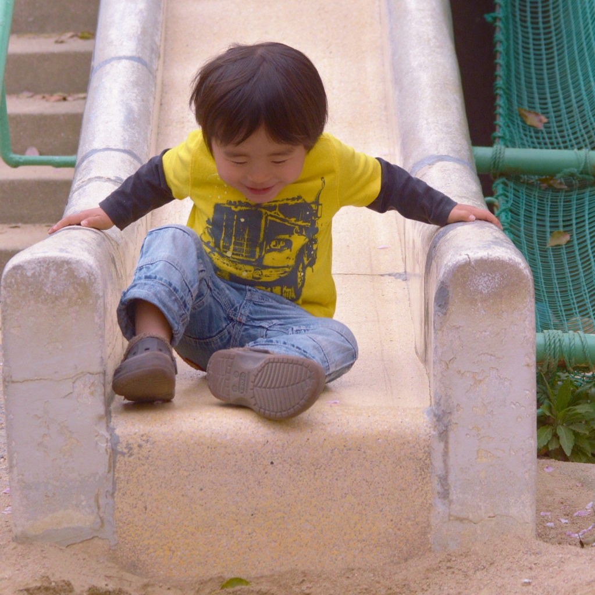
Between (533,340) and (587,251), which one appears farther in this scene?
(587,251)

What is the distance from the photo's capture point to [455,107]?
5.84 m

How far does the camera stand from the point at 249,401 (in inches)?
135

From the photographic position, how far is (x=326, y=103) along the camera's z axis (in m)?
3.86

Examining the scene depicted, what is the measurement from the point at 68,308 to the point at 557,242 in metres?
3.85

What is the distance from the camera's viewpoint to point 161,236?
12.7ft

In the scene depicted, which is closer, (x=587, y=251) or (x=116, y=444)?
(x=116, y=444)

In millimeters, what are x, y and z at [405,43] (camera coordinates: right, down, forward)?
(454, -1074, 6598)

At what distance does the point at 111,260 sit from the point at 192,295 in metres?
0.21

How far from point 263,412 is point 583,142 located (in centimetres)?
471

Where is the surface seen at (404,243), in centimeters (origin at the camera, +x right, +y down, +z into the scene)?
(37, -19, 543)

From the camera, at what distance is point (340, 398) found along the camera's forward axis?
3.73 meters

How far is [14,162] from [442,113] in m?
2.44

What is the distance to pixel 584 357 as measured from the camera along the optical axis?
532 cm

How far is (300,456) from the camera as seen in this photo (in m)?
3.40

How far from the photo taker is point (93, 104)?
577 cm

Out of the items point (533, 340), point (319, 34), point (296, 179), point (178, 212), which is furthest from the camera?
point (319, 34)

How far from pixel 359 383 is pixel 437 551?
63cm

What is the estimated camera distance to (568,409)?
5844 mm

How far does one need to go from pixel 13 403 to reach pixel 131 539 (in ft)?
1.33

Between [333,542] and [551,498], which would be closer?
[333,542]

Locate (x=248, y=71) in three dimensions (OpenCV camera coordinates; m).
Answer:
(-0.11, -0.52, 3.58)

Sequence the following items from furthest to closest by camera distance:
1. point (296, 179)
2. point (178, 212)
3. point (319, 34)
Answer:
1. point (319, 34)
2. point (178, 212)
3. point (296, 179)
